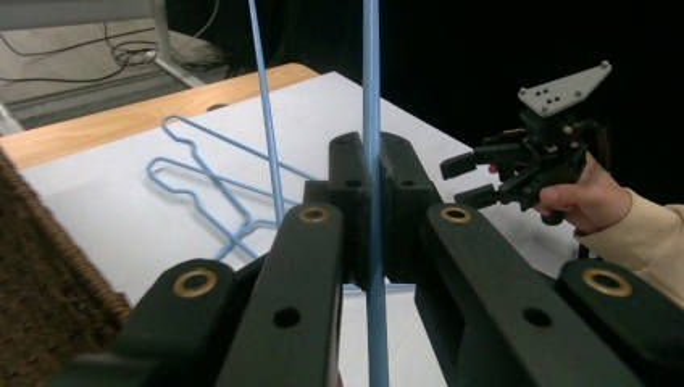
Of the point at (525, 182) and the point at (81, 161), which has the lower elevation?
The point at (81, 161)
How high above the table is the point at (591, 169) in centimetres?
12.0 cm
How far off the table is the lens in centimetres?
28.3 cm
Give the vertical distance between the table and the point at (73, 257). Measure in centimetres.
10.9 cm
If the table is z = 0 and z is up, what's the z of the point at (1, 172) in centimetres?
10.7 cm
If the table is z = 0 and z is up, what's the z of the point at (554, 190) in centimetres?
10.5 cm
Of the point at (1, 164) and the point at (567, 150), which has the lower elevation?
The point at (1, 164)
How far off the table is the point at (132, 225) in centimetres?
0.0 cm
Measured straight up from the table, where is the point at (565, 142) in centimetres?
14.3 cm
